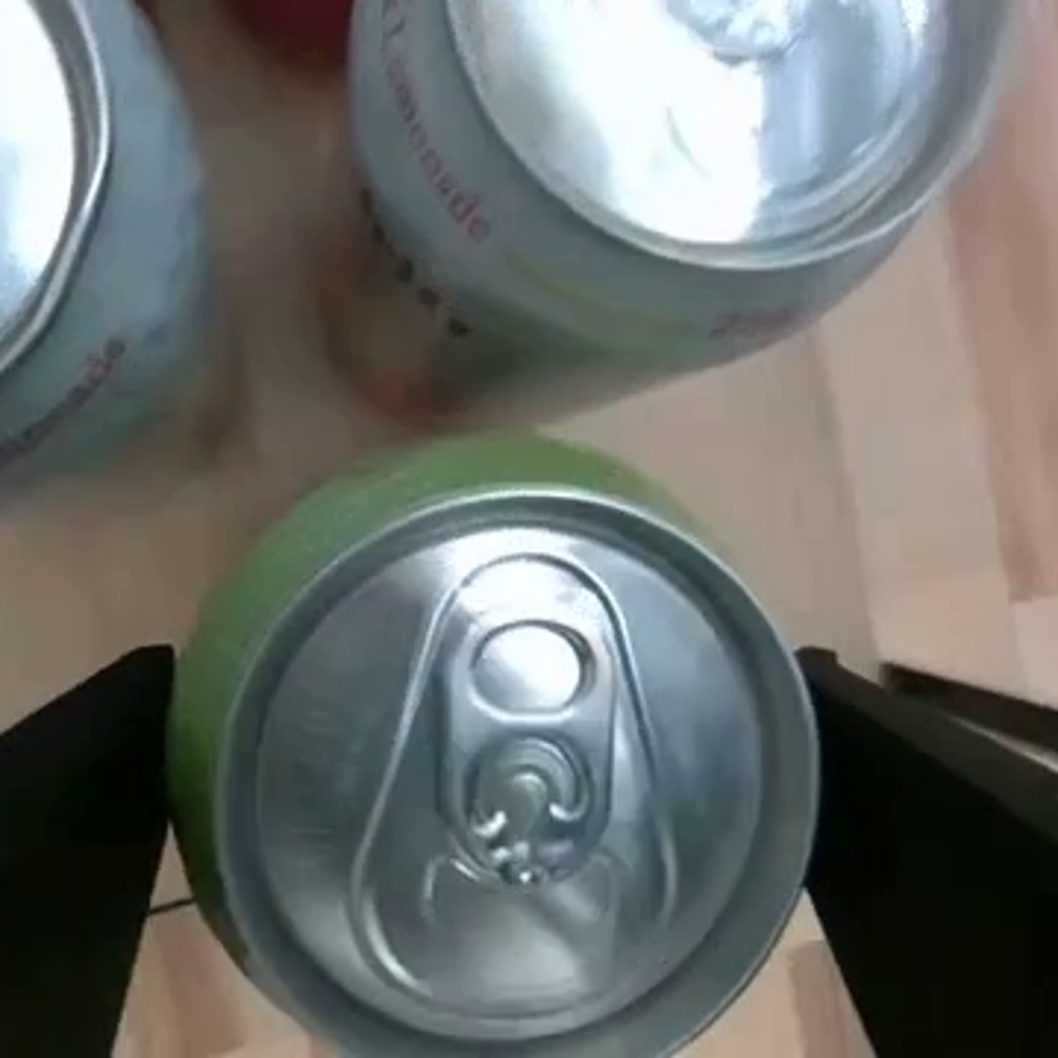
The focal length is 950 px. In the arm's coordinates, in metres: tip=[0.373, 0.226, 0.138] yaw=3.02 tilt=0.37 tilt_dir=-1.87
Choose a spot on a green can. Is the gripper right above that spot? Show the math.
Green can: pixel (495, 747)
Spot straight below the gripper: (484, 694)
Offset right in the image ≈ -0.004 m
Offset up in the image ≈ 0.000 m
Image right, in the arm's axes = (cos(yaw), sin(yaw)) = (cos(3.02), sin(3.02)) = (-0.993, 0.121)
Image up, in the arm's axes = (-sin(yaw), cos(yaw)) = (-0.121, -0.993)
Move = offset right × image right + offset up × image up = -0.004 × (-0.993, 0.121) + 0.000 × (-0.121, -0.993) = (0.004, 0.000) m
New position = tip + move = (0.373, 0.226) + (0.004, 0.000) = (0.377, 0.226) m
Distance to move = √(0.004² + 0.000²) = 0.004 m
Lined up (within 0.02 m)? 0.004 < 0.02, so yes
